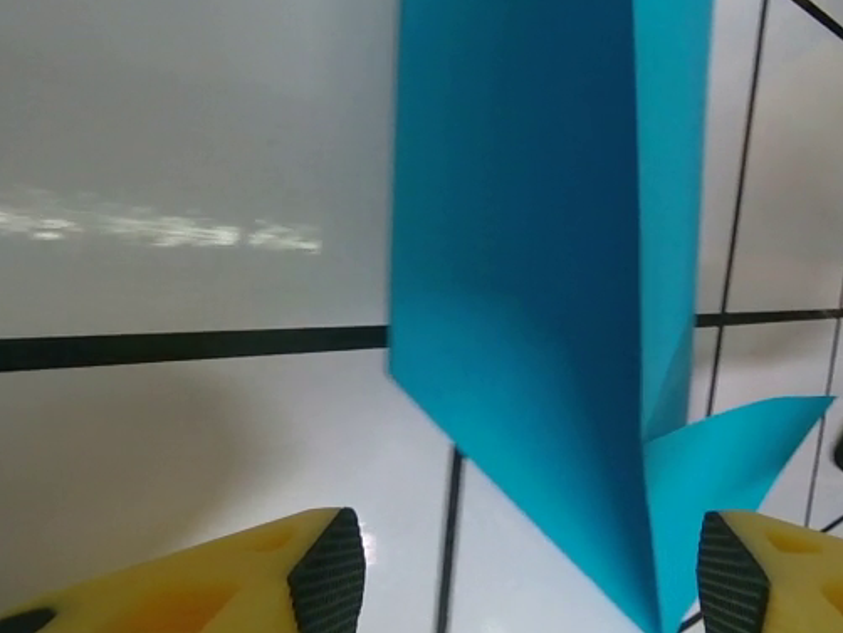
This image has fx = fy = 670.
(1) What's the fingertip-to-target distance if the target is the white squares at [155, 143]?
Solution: From the end effector fingertips to the white squares at [155, 143] it is 3 inches.
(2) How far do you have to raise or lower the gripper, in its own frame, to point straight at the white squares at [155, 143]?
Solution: The up/down move of the end effector in its own frame that lines it up with the white squares at [155, 143] is 2 inches up.
